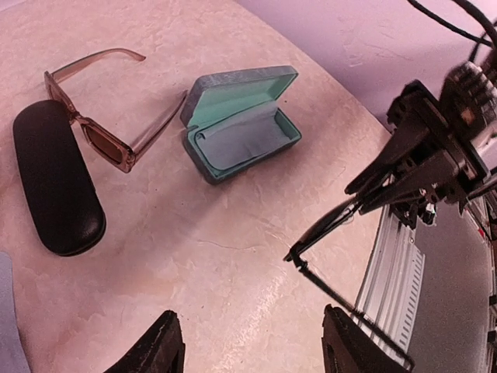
Operator: Please estimate the fingertips' distance from the black case at (x=67, y=215).
Options: 0.17 m | 0.46 m | 0.28 m | 0.76 m
Robot: 0.17 m
